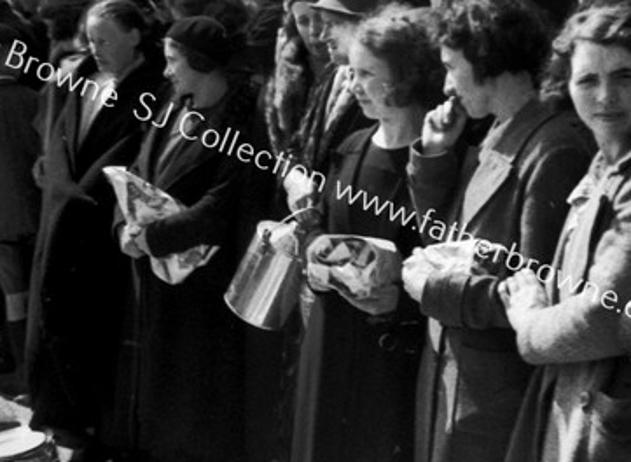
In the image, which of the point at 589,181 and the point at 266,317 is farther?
the point at 266,317

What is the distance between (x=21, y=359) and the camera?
18.2ft

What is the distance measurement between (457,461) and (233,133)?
1580 millimetres

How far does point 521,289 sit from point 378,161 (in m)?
0.72

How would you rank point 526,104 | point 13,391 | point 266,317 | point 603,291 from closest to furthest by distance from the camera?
point 603,291 → point 526,104 → point 266,317 → point 13,391

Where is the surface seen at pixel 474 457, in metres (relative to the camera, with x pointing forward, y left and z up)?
(3.00, -0.40, -0.57)

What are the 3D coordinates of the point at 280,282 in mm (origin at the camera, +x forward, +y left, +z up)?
(3636, 106, -156)

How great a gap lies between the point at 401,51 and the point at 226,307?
1.40 meters

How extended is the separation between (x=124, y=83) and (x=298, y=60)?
0.75 meters

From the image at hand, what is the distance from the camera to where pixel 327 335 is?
11.1ft

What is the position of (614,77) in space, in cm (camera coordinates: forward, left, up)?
(262, -66, 34)

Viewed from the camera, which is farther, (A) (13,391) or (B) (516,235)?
(A) (13,391)

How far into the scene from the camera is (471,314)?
114 inches

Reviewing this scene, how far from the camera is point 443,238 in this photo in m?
3.17

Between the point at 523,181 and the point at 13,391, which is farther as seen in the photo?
the point at 13,391

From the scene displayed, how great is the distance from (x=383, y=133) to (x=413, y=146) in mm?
207

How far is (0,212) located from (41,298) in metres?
0.87

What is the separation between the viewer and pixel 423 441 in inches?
126

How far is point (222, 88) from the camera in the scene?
421 centimetres

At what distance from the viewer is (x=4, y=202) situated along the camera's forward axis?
5332 mm

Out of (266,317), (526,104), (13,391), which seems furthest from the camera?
(13,391)

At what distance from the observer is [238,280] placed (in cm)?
373

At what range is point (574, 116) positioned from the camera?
2.98 m
